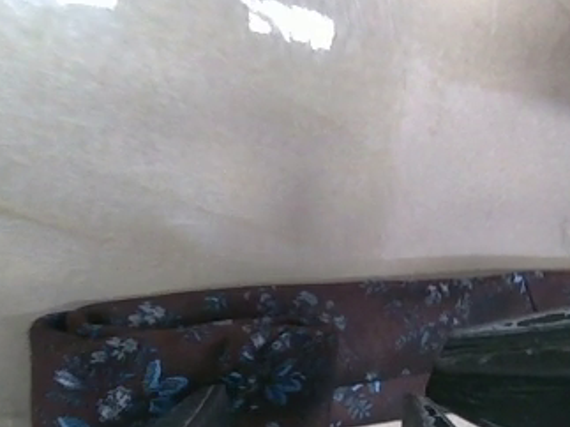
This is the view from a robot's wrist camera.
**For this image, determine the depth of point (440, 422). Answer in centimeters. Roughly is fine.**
Depth: 12 cm.

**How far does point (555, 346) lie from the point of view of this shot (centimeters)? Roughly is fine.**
Close to 12 cm.

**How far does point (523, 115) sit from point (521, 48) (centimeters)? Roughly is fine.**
Close to 2 cm.

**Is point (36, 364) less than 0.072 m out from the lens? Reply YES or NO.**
NO

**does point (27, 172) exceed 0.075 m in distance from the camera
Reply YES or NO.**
YES

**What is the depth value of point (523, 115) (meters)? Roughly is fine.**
I'd say 0.21 m.

